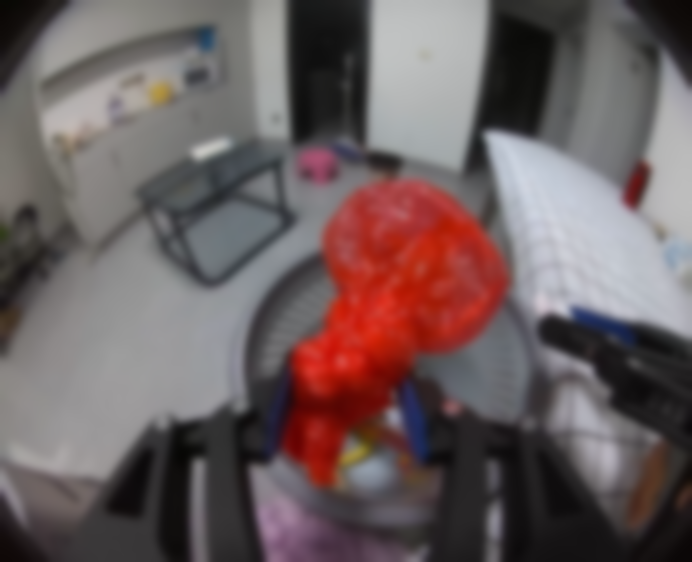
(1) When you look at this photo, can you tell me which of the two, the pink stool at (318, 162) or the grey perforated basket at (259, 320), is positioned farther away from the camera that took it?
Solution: the pink stool
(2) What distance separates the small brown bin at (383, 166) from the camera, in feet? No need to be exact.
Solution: 5 ft
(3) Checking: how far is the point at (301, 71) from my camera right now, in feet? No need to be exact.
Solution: 6 ft
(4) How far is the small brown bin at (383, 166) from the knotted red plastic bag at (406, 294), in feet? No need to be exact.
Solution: 5 ft
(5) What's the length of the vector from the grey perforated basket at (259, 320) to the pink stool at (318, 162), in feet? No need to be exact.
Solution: 6 ft
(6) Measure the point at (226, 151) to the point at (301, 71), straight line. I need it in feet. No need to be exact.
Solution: 5 ft
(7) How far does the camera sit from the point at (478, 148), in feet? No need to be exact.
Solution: 9 ft
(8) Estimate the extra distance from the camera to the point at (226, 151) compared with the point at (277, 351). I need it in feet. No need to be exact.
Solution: 3 ft
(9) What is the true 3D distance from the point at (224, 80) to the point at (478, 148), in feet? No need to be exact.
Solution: 10 ft
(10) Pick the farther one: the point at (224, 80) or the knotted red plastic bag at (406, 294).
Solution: the point at (224, 80)
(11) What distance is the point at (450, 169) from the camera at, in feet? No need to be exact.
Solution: 7 ft
